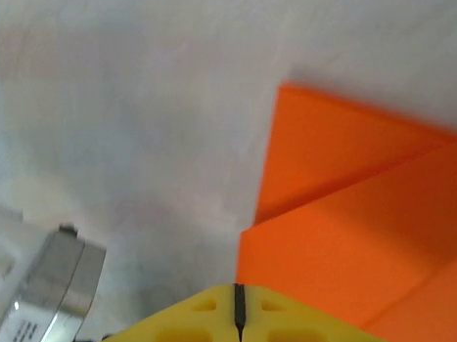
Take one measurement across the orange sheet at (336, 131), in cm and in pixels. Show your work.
True span ~ 3.1 cm
Edges: (320, 92), (357, 181)
Span in the image = sqrt((357 - 320)**2 + (181 - 92)**2) = 96 px
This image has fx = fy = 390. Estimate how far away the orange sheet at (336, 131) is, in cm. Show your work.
Distance from the camera = focal length * true span / span in the image = 390 * 3.1 / 96 = 12.6 cm
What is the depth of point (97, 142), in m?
0.251
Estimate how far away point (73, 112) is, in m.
0.271
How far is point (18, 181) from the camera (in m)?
0.394
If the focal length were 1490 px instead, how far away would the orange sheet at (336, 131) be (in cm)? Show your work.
Distance from the camera = focal length * true span / span in the image = 1490 * 3.1 / 96 = 48.1 cm
